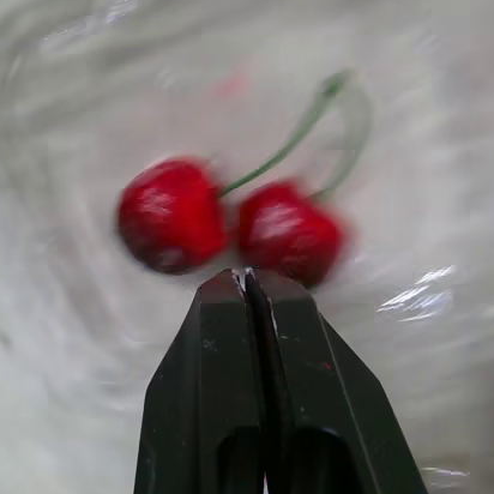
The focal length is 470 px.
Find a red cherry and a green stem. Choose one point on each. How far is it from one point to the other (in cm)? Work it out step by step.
Red cherry: at (170, 212), depth ≈ 12.8 cm
Green stem: at (333, 86), depth ≈ 12.7 cm
Gap across the image ≈ 5.6 cm
Depth gap = 12.8 - 12.7 = 0.1 cm
Total distance = √(gap across the image² + depth gap²) = √(5.6² + 0.1²) = 5.6 cm
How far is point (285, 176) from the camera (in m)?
0.133
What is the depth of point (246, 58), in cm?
12.6
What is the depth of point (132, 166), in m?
0.135
